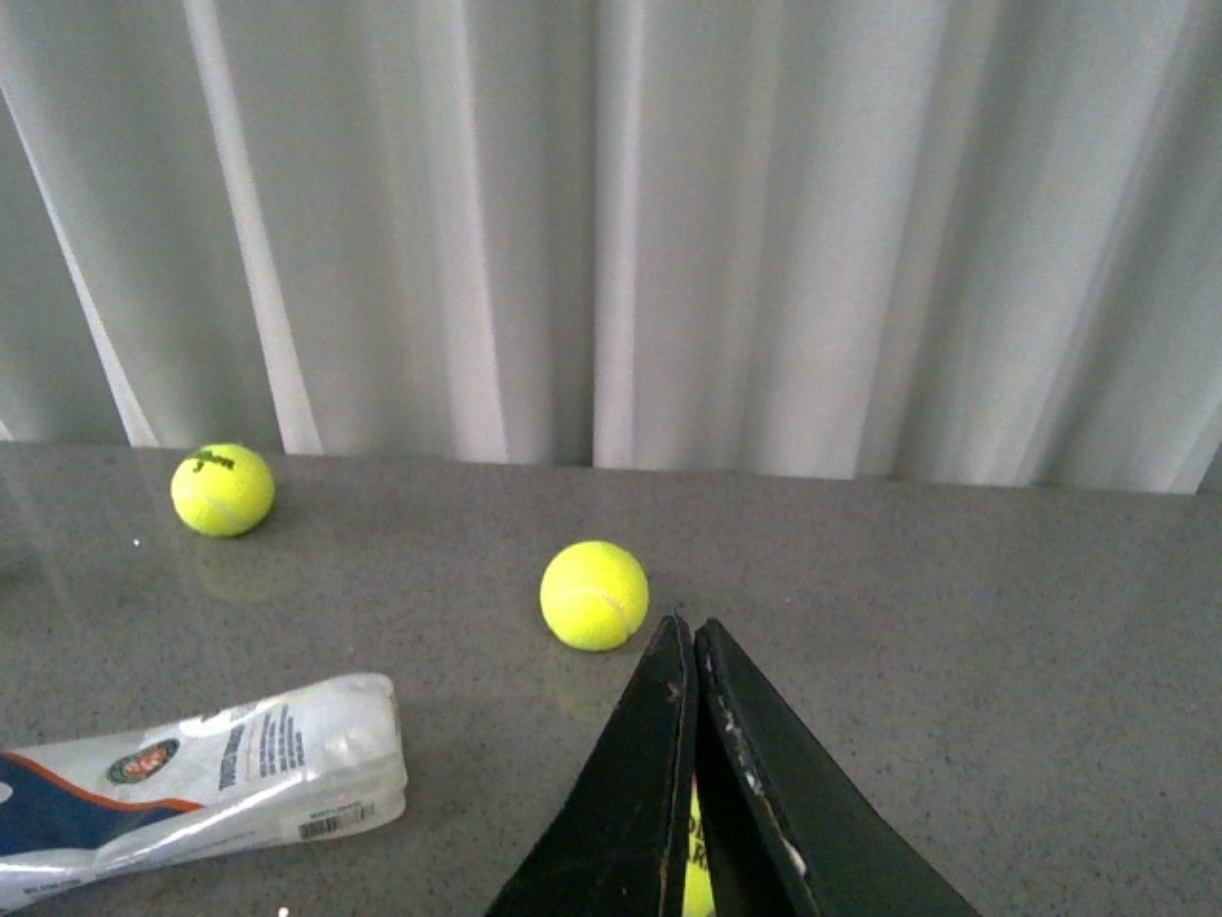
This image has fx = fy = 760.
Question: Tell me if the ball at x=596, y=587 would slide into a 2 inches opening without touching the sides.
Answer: nope

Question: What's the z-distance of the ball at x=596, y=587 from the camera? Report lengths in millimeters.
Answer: 450 millimeters

